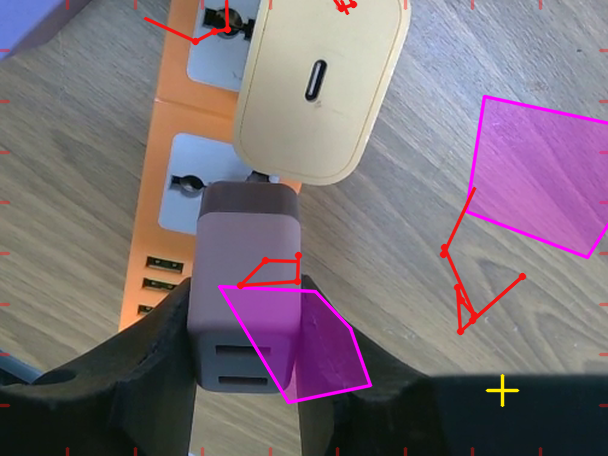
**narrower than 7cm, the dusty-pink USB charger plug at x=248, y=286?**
yes

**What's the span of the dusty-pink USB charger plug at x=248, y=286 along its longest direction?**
5.5cm

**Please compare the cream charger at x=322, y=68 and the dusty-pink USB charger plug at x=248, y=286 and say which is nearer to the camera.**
the cream charger

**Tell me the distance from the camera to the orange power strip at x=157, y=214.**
15.1cm

